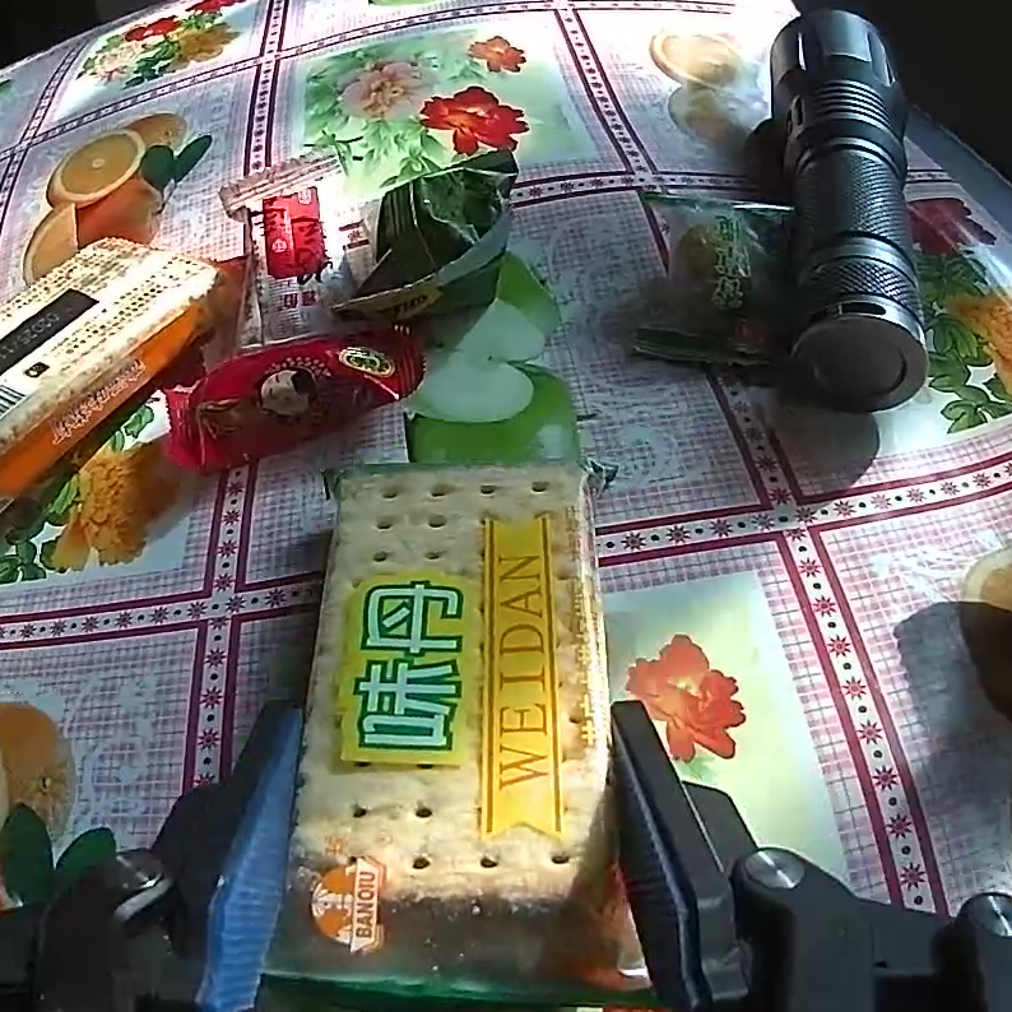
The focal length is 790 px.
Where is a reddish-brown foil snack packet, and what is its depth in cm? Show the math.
Location: (274, 398)
Edge pixels: (169, 432), (420, 351)
Apparent size = √((420 - 169)² + (432 - 351)²) = 264 px
Physical size ≈ 6.5 cm
Distance = focal length × physical size / apparent size = 790 × 6.5 / 264 = 19.5 cm
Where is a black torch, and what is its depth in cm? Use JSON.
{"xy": [841, 110], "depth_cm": 18.3}
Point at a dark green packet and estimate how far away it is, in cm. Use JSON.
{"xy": [437, 237], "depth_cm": 18.8}
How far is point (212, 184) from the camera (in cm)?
24.9
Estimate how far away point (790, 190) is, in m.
0.193
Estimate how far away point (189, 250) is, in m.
0.240
